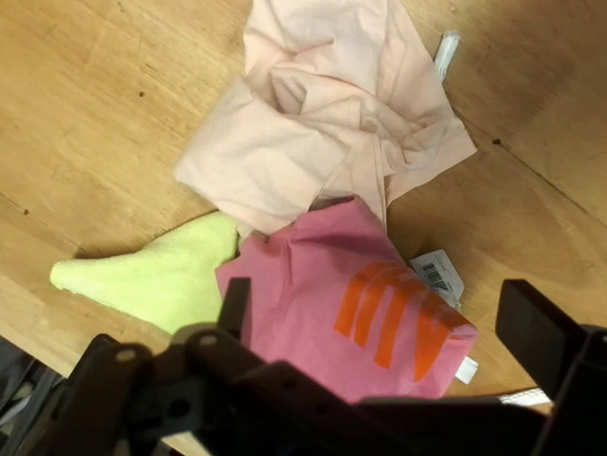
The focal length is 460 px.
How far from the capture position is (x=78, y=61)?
392 mm

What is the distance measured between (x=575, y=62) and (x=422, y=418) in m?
0.352

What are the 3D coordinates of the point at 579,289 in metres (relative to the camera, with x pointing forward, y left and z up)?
(0.405, -0.236, -0.053)

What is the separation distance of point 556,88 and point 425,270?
6.84 inches

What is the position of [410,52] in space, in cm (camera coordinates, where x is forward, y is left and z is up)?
(35.5, -8.1, 13.3)

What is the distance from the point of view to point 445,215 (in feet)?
1.304

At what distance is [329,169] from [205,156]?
0.295ft

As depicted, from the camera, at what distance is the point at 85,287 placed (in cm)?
41.6

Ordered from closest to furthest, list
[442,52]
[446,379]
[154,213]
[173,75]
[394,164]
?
[446,379] → [394,164] → [442,52] → [173,75] → [154,213]

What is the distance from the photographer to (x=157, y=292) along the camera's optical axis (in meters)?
0.423

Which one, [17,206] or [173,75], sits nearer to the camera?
[173,75]

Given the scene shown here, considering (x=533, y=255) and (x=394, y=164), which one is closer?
(x=394, y=164)

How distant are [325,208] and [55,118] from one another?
0.257 meters

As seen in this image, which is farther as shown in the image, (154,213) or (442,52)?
(154,213)

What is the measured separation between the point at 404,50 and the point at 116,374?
1.067 feet

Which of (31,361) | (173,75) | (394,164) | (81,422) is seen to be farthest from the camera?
(31,361)

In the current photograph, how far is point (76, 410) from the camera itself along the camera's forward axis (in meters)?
0.088

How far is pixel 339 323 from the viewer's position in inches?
12.63

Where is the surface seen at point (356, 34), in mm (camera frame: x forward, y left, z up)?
(317, -36, 131)

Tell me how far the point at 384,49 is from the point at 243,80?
0.110 meters

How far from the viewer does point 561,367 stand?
0.417 feet

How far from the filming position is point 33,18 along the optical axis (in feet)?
1.262

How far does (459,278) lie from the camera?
40.0cm
